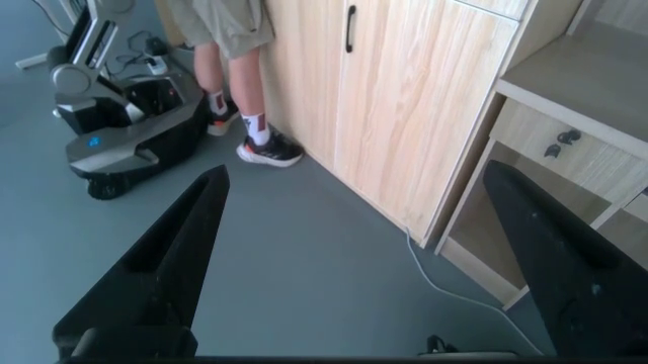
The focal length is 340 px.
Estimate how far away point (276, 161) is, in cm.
131.7
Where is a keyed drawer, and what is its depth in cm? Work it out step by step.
Position in the image: (590, 162)
Opposite edges: (560, 175), (580, 132)
Size in the image = √((580 - 560)² + (175 - 132)²) = 47 px
True size ≈ 9.6 cm
Depth = focal length × true size / size in the image = 340 × 9.6 / 47 = 69.4 cm
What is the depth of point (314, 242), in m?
1.144
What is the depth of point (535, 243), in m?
0.099
